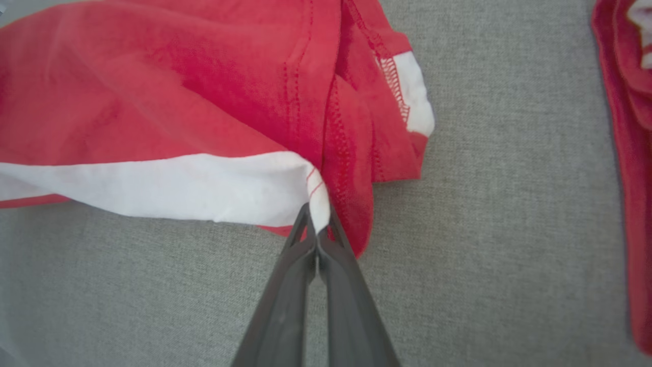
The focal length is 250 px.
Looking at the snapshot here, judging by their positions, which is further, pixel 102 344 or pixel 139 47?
pixel 102 344

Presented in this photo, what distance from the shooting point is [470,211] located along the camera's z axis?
97mm

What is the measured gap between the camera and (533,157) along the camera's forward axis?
3.76 inches

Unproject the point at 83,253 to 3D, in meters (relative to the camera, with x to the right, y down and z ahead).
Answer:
(-0.148, 0.043, 0.147)

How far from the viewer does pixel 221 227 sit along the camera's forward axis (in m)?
0.12

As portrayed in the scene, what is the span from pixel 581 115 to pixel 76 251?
27.3 centimetres

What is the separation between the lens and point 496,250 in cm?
9.3

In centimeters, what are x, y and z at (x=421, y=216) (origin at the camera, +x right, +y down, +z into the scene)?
(3.9, 1.4, 10.1)

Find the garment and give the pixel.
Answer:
(168, 102)

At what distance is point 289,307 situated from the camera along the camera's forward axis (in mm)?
61

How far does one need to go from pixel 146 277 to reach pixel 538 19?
0.763 ft

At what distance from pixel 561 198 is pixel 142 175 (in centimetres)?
18.0

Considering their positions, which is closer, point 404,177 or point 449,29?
point 404,177

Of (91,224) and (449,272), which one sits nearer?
(449,272)

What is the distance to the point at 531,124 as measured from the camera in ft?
0.32

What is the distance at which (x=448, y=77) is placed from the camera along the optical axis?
4.36 inches

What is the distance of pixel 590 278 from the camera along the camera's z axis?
8.4 centimetres

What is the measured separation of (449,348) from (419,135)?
0.266 ft
